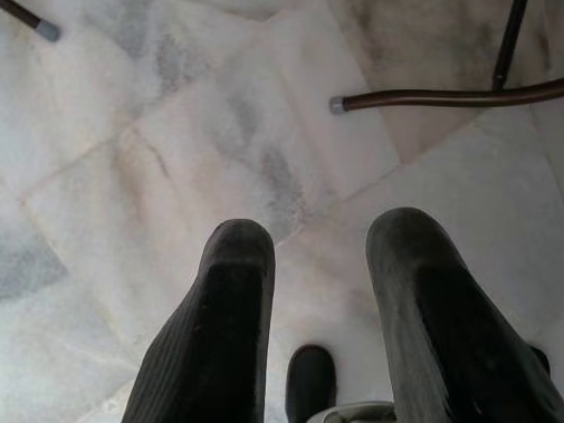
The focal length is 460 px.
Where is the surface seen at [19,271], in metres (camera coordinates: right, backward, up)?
(-0.388, -0.670, -0.090)

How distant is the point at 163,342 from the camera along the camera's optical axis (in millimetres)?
65

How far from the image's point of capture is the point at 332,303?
665 mm

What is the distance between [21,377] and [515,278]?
0.743 meters

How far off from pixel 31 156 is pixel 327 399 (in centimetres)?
56.5

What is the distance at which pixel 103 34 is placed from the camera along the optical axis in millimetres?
717

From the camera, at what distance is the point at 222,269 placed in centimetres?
7.8

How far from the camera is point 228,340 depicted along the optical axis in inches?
2.46

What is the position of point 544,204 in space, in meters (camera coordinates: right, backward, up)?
(0.409, -0.690, 0.010)

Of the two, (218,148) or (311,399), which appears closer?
(311,399)

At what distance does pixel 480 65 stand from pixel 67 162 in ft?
2.176

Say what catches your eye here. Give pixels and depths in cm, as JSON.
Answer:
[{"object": "pale tiled floor", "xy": [98, 151], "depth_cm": 69.2}]

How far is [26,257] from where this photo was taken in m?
0.672

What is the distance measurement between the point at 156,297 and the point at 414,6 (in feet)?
1.999

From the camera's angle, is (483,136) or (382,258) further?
(483,136)

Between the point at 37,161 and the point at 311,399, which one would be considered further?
the point at 37,161

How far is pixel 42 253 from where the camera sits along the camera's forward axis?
0.673 m

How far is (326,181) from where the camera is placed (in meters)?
0.687
